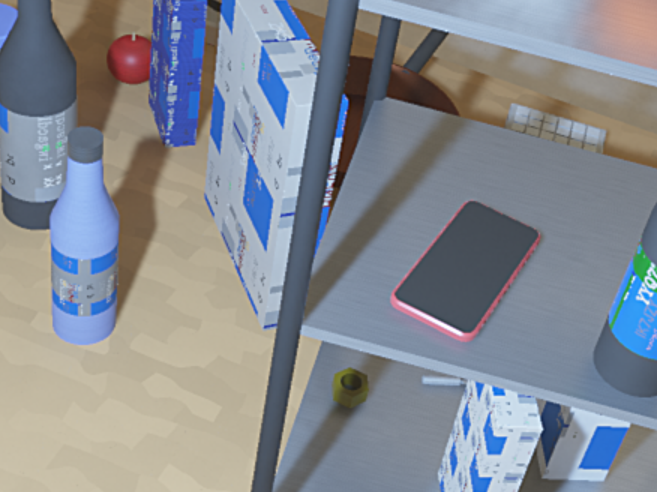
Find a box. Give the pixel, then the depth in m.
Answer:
(485, 467), 0.936 m

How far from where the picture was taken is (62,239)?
107.2cm

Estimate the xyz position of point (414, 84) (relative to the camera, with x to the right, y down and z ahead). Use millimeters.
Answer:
(110, -206, 1497)

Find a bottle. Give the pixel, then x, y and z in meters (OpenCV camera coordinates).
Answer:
[84,246], at (-0.216, 0.000, 1.073)

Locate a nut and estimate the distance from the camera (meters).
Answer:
(350,380), 1.149 meters

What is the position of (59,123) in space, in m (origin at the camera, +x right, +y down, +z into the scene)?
(-0.263, -0.121, 1.182)

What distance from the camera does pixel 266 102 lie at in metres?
1.083

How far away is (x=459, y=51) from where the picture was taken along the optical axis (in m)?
2.790

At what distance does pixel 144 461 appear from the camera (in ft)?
3.523

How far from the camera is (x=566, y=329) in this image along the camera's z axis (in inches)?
34.00

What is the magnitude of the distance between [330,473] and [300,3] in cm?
193.7

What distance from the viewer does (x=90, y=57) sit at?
149.9cm

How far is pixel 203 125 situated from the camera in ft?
4.697

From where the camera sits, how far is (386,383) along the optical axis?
1.161m
